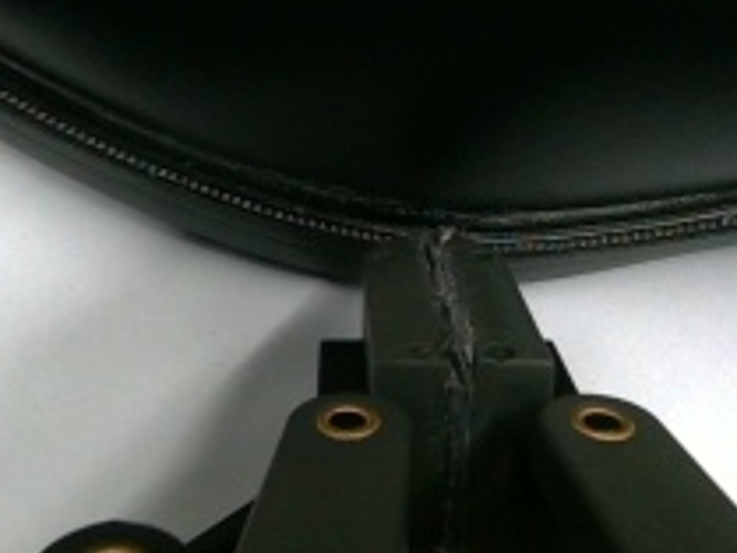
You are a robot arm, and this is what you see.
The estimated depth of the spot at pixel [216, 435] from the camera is 4.2 inches.
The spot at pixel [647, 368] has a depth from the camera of 4.8 inches.
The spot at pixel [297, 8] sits 3.9 inches from the camera.
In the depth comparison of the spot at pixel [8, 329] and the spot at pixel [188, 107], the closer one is the spot at pixel [188, 107].
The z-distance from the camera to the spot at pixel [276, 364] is 4.1 inches.
